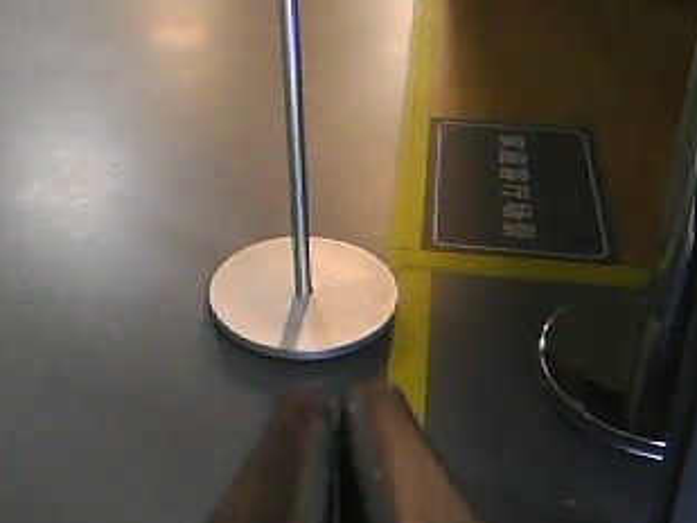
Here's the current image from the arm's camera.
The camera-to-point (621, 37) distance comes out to 2.43 m.
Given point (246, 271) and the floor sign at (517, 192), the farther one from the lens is the floor sign at (517, 192).
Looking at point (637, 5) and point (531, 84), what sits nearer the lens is point (531, 84).
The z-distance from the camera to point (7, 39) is 2.36 m.
